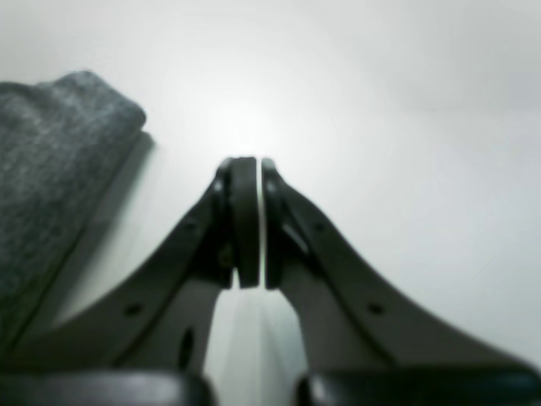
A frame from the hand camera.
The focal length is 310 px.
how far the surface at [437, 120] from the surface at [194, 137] about 14.7 centimetres
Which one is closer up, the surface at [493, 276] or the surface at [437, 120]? the surface at [493, 276]
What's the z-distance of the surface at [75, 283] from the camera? about 16.9 centimetres
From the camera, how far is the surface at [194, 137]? about 19.1 centimetres
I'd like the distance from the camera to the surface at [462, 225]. about 17.1 centimetres
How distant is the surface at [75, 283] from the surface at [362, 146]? about 18.3 centimetres
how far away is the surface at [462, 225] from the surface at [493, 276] about 2.9 centimetres
